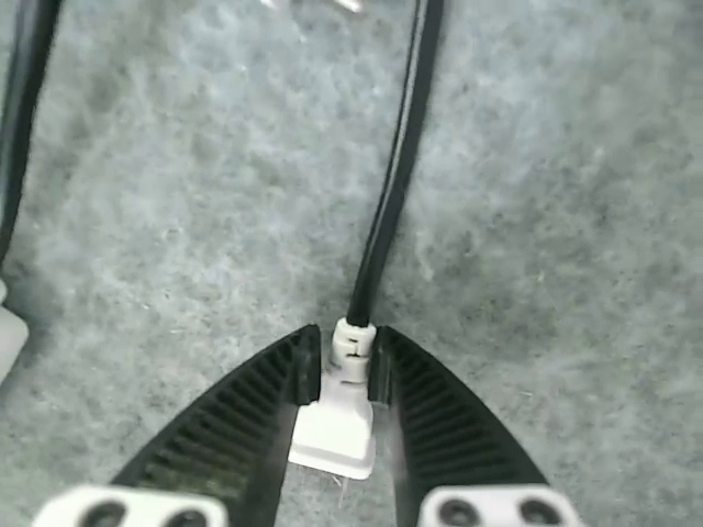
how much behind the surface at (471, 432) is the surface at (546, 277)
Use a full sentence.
How much farther the surface at (546, 277) is than the surface at (471, 432) from the camera: 1.1 inches.
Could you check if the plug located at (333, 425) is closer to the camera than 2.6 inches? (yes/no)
no
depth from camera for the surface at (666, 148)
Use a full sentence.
The surface at (666, 148) is at a depth of 4.3 inches.
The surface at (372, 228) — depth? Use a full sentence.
The surface at (372, 228) lies at roughly 4.5 inches from the camera.
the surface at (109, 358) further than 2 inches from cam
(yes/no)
yes
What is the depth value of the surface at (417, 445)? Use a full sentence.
The depth at the surface at (417, 445) is 3.6 inches.
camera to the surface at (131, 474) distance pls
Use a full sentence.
Measured from the camera, the surface at (131, 474) is 3.2 inches away.
